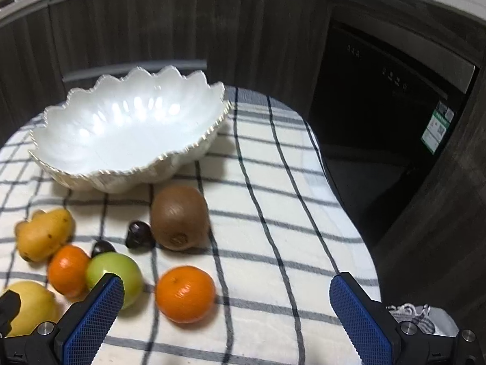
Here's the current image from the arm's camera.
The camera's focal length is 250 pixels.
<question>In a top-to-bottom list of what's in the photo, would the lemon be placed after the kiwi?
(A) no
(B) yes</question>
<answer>(B)</answer>
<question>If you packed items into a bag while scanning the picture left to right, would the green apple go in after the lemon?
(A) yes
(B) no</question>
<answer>(A)</answer>
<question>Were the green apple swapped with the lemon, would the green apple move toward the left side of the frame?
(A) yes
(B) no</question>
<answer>(A)</answer>
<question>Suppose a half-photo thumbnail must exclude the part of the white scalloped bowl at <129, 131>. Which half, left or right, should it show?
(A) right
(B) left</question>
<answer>(A)</answer>
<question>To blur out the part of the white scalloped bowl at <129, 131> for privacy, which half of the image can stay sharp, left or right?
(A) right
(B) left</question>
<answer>(A)</answer>
